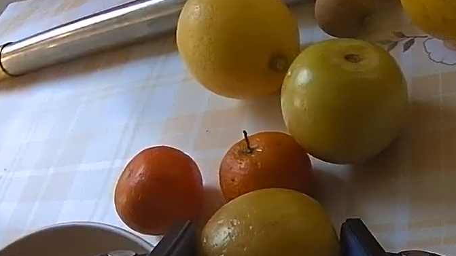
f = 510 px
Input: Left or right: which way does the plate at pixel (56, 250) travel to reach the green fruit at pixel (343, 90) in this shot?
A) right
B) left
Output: A
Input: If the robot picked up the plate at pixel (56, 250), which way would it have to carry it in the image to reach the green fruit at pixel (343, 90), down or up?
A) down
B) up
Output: B
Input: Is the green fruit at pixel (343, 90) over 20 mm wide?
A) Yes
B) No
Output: A
